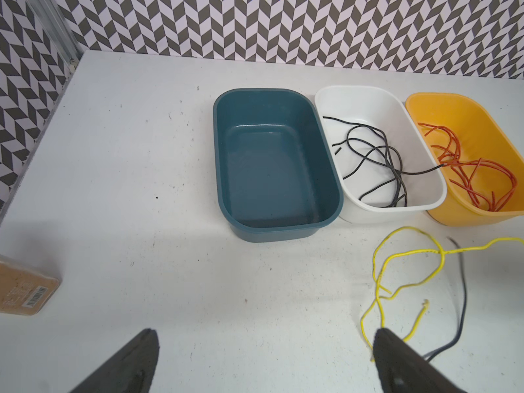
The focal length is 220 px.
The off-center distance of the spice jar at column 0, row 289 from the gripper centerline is 25 centimetres to the left.
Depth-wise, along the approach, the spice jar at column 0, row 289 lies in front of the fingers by 10 centimetres.
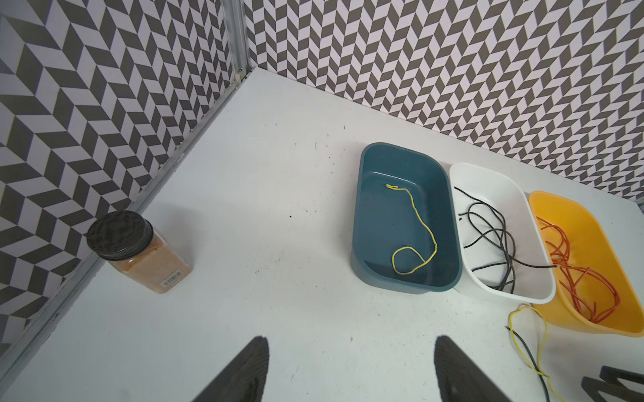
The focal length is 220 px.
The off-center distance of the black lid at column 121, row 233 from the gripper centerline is 21 centimetres to the left.
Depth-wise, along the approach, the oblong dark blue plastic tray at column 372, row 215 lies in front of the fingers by 31 centimetres.
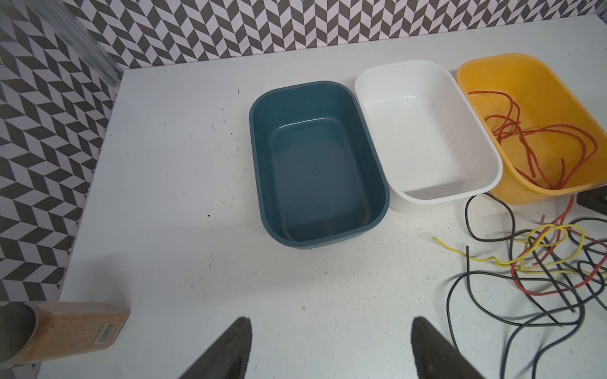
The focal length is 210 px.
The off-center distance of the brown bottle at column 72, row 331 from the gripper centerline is 25 centimetres to the left.
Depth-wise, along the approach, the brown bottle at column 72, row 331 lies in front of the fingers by 8 centimetres.
